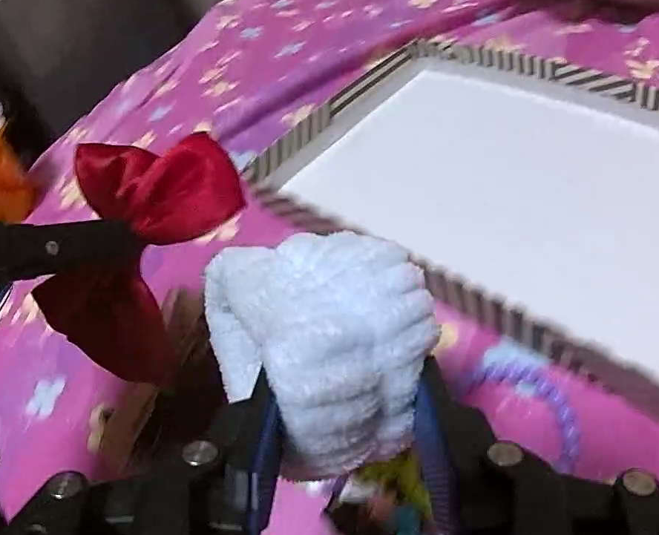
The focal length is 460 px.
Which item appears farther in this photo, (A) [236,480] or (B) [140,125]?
(B) [140,125]

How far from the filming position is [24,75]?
0.988 m

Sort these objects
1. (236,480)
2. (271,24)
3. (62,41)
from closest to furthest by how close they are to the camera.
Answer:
1. (236,480)
2. (271,24)
3. (62,41)

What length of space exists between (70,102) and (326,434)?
55.23 inches

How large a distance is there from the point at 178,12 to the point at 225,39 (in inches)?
46.46

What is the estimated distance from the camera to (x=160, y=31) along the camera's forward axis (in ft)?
4.340

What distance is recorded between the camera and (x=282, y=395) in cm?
10.1

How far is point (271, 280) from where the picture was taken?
12.4cm

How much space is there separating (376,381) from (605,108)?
321mm

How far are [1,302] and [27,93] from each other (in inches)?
38.98

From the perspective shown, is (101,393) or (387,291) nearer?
(387,291)

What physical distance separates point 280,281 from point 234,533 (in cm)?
6.9

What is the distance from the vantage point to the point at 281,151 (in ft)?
1.146

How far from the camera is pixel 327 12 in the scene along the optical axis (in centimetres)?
64.3

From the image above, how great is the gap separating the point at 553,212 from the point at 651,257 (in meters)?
0.071

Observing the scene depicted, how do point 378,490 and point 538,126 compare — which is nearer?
point 378,490

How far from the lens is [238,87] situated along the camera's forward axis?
0.544 m

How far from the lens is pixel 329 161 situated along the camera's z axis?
1.205ft

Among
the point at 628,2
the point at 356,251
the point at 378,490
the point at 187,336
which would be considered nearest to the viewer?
the point at 356,251

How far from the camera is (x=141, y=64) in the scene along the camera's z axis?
131.2 centimetres

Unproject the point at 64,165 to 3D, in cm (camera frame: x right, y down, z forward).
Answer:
(-39.8, -14.7, 58.4)

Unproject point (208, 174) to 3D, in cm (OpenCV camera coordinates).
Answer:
(-5.0, -3.8, 17.9)

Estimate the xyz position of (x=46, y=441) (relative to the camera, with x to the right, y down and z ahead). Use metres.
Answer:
(-0.209, 0.129, 0.270)
